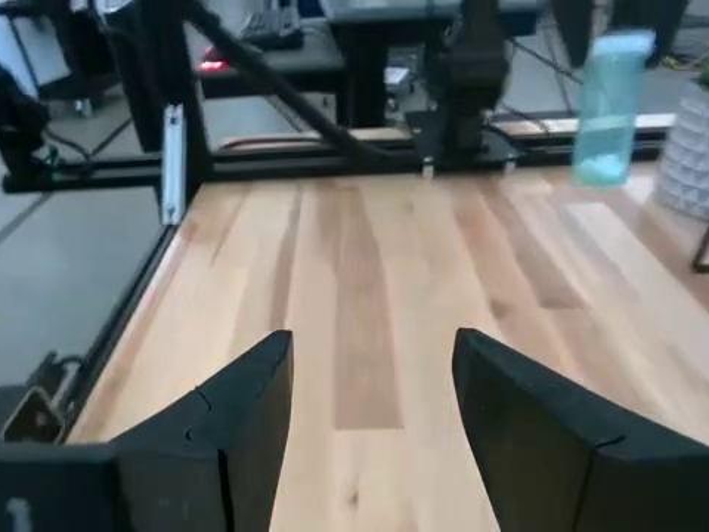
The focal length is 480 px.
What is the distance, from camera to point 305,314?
1.383 ft

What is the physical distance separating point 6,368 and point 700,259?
1842 millimetres

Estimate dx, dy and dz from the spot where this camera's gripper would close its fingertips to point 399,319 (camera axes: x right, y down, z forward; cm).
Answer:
(3.3, 2.7, 30.1)

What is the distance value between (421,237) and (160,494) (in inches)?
19.24

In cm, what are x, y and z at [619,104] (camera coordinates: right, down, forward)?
(11.3, -6.9, 21.0)

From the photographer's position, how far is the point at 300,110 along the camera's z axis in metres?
0.600

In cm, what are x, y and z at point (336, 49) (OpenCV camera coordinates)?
(-4.0, -45.7, 101.0)

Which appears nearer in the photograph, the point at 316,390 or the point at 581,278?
the point at 316,390

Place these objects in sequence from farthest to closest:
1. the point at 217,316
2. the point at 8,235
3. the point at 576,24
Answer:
the point at 8,235 > the point at 217,316 > the point at 576,24

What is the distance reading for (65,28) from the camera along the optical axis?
3.181 metres

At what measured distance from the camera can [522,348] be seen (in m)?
0.381

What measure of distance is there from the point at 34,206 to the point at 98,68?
1.641 meters

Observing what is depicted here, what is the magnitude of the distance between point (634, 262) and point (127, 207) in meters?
2.422

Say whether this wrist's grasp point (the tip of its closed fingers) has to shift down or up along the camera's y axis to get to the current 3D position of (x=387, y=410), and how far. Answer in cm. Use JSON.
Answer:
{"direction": "down", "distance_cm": 8.2}

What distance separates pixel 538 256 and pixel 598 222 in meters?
0.104

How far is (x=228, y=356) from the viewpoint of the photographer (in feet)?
1.251

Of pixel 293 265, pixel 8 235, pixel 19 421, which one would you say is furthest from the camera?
pixel 8 235

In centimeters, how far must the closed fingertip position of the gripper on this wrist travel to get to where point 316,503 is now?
21.2

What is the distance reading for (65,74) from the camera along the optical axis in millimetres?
3474

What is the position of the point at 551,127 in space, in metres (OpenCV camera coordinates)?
(0.294, -0.207, 0.730)

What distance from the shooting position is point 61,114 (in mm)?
3587

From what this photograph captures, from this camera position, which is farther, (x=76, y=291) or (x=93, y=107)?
(x=93, y=107)

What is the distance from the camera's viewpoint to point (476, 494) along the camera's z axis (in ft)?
0.933

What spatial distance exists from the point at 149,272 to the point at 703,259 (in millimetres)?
528

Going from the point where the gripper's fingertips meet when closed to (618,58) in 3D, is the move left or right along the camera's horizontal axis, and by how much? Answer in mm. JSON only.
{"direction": "right", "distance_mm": 106}

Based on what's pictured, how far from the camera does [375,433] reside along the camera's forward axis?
319 millimetres

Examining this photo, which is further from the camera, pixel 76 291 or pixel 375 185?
pixel 76 291
